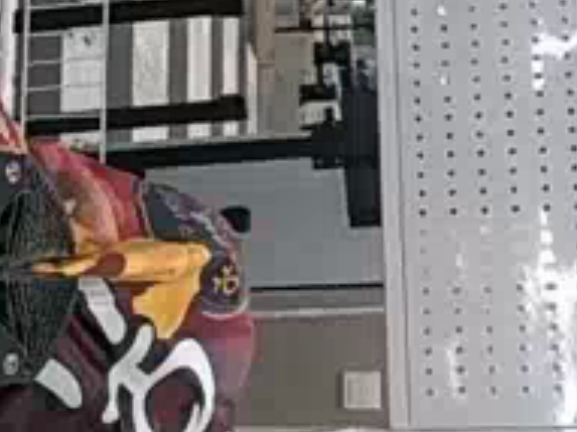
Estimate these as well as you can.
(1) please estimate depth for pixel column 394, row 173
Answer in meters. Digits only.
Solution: 0.54
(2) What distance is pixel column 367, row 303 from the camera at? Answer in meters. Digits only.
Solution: 1.95
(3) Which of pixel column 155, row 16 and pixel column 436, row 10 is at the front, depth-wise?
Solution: pixel column 436, row 10
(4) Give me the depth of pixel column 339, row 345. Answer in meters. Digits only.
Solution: 1.93
